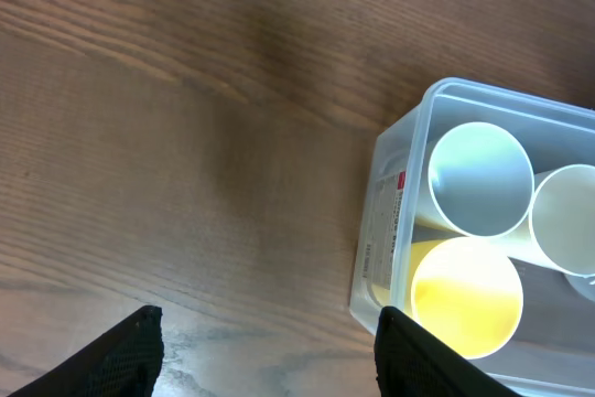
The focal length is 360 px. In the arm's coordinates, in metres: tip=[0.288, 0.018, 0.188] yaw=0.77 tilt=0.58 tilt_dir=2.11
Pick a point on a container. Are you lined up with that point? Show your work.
Container: at (553, 362)
Where the gripper would land: (224, 267)
Error right in the picture ≈ 0.300 m
Error up in the picture ≈ -0.086 m
Picture right, in the arm's axes = (cos(yaw), sin(yaw)) = (cos(0.77), sin(0.77)) = (0.718, 0.696)
Picture up, in the arm's axes = (-sin(yaw), cos(yaw)) = (-0.696, 0.718)
Move = error right × picture right + error up × picture up = 0.300 × (0.718, 0.696) + (-0.086) × (-0.696, 0.718) = (0.275, 0.147) m
Goal = tip + move = (0.288, 0.018) + (0.275, 0.147) = (0.563, 0.165) m
Length of the move = √(0.275² + 0.147²) = 0.312 m
Lined up (within 0.02 m)? 0.312 ≥ 0.02, so no
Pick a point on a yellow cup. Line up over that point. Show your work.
Yellow cup: at (465, 297)
Where the gripper would land: (224, 267)
Error right in the picture ≈ 0.160 m
Error up in the picture ≈ -0.015 m
Picture right, in the arm's axes = (cos(yaw), sin(yaw)) = (cos(0.77), sin(0.77)) = (0.718, 0.696)
Picture up, in the arm's axes = (-sin(yaw), cos(yaw)) = (-0.696, 0.718)
Move = error right × picture right + error up × picture up = 0.160 × (0.718, 0.696) + (-0.015) × (-0.696, 0.718) = (0.125, 0.101) m
Goal = tip + move = (0.288, 0.018) + (0.125, 0.101) = (0.413, 0.119) m
Length of the move = √(0.125² + 0.101²) = 0.161 m
Lined up to begin with (within 0.02 m)? 0.161 ≥ 0.02, so no
